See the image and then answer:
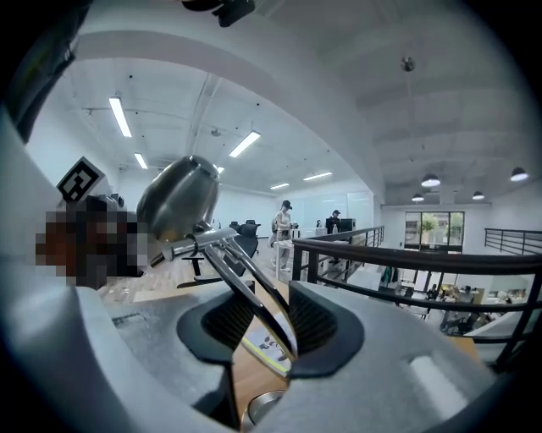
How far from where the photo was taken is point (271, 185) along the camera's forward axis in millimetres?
5969

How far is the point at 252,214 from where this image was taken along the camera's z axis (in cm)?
593.3

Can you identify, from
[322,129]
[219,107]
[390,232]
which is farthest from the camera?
[390,232]

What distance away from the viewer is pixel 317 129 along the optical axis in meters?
1.210

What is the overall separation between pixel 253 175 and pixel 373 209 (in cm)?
528.2

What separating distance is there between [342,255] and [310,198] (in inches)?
214.98

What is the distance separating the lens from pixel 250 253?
115.1 centimetres

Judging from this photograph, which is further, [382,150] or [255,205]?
[255,205]

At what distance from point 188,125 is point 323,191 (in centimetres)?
547.4

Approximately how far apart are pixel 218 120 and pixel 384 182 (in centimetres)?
761.9

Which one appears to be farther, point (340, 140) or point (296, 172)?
point (296, 172)

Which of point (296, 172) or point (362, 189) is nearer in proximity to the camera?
point (362, 189)

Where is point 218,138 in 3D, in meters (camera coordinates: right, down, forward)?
(-1.660, -2.409, 3.393)

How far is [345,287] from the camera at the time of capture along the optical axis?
64.7 cm

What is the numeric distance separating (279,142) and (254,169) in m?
2.225

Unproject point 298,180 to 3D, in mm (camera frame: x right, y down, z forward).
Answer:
(1285, -1761, 6033)

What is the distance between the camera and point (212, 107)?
2.170 meters

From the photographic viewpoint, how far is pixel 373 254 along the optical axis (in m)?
0.539

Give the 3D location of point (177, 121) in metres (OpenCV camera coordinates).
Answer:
(-2.317, -2.335, 2.262)

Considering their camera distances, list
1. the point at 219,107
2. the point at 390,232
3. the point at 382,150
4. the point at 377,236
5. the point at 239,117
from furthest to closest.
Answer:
the point at 390,232, the point at 377,236, the point at 382,150, the point at 239,117, the point at 219,107

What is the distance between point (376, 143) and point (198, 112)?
16.336ft

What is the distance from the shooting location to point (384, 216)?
17.528ft

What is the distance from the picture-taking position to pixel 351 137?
157.8 centimetres
